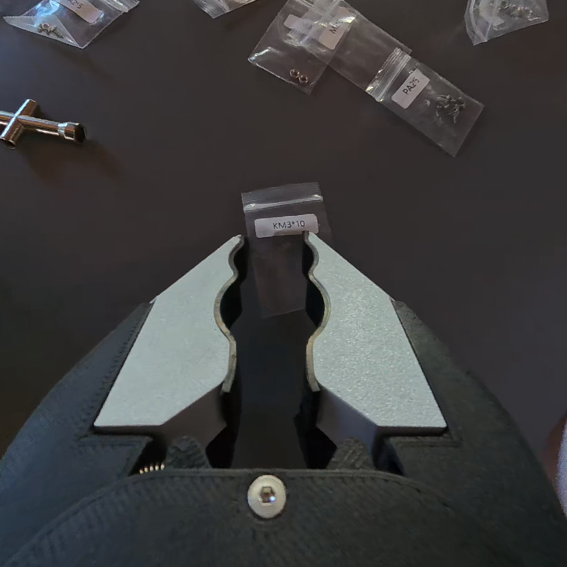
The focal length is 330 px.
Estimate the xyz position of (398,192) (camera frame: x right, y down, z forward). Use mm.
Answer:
(59, -48, 169)

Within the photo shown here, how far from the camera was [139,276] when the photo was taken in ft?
0.49

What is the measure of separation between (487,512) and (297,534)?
0.100 ft

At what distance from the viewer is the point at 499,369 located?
0.510ft

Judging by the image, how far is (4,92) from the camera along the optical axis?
0.524 feet

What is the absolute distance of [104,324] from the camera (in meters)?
0.14

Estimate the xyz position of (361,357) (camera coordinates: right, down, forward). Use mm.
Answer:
(18, 17, 79)

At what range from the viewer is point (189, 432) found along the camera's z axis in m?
0.07

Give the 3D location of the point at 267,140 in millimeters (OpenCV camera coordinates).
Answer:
(-9, -75, 168)

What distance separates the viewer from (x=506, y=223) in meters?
0.17

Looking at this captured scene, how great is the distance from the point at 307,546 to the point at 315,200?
0.14 metres

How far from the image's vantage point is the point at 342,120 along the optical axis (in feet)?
0.57

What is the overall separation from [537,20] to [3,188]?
31.7 cm

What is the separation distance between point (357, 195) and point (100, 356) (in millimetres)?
135

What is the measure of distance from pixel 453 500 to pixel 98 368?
7.4 centimetres

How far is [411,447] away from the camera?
0.205ft

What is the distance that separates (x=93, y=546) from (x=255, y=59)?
207 millimetres

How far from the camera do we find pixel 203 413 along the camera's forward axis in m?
0.07
